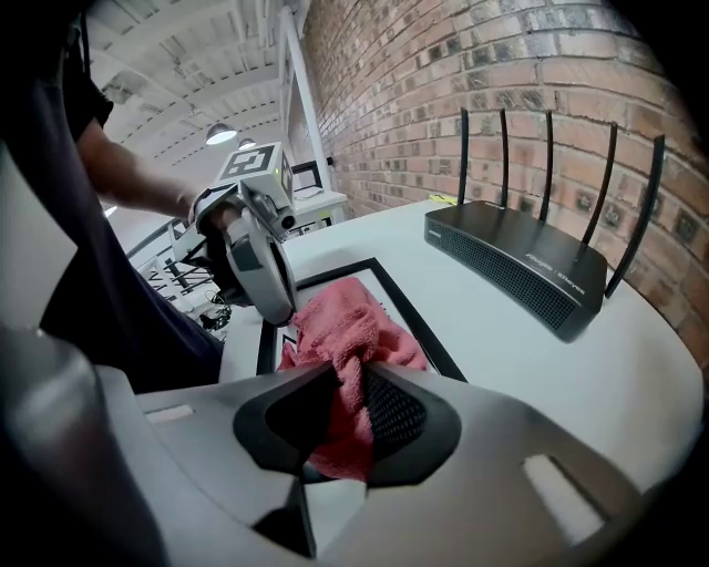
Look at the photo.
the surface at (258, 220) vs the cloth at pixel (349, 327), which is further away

The surface at (258, 220).

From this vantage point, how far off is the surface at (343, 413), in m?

0.093 meters.

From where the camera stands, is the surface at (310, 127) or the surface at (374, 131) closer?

The surface at (374, 131).

